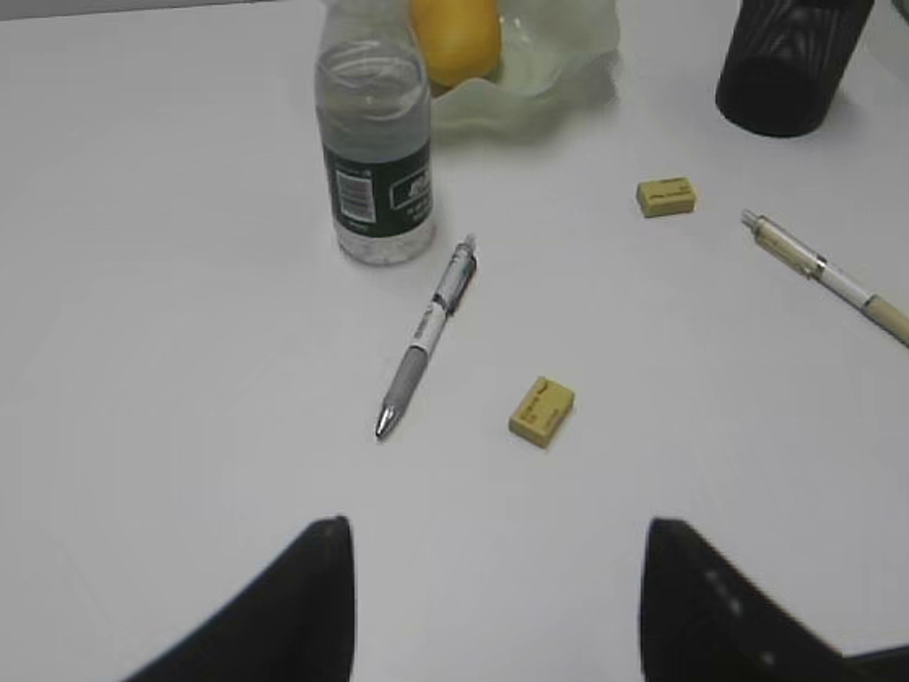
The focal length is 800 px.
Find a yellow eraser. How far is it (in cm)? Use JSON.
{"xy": [537, 419], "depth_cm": 39.8}
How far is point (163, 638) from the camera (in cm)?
33.9
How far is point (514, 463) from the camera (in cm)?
39.4
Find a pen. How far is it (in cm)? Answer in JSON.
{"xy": [773, 236], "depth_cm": 48.3}
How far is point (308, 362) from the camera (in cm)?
42.9
